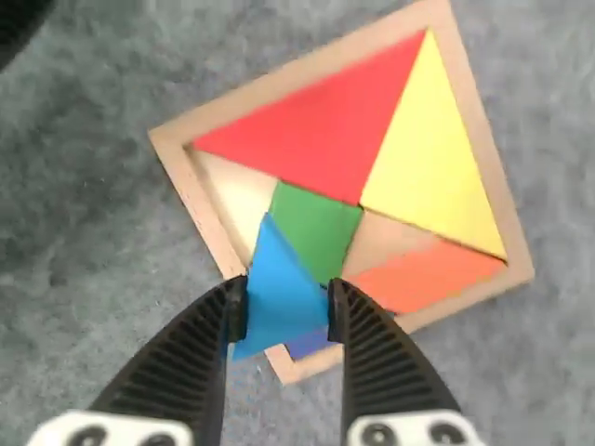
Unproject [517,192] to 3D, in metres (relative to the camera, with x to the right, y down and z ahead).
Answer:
(0.096, -0.011, 0.181)

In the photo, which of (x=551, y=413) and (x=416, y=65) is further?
(x=551, y=413)

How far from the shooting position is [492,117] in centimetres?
17.2

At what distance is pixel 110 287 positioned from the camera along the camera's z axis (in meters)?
0.18

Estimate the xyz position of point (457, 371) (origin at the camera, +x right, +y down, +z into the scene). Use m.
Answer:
(0.078, 0.072, 0.200)

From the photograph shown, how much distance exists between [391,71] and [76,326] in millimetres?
164

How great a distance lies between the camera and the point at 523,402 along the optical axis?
206 mm

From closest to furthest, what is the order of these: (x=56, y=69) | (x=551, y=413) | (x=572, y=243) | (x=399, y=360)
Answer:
1. (x=399, y=360)
2. (x=56, y=69)
3. (x=572, y=243)
4. (x=551, y=413)

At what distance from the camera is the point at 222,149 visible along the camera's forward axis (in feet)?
0.52

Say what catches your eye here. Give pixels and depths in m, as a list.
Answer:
- blue triangle (276, 269): 0.121 m
- tray (183, 171): 0.158 m

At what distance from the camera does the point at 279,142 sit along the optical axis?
0.16 meters

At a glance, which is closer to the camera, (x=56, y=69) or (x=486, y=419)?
(x=56, y=69)

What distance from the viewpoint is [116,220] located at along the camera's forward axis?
0.17 meters

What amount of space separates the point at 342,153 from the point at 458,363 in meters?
0.12

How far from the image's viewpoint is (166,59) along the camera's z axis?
6.21 inches

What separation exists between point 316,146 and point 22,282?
131mm

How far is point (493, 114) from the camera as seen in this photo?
17.2cm

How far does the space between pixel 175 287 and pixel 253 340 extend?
69 mm
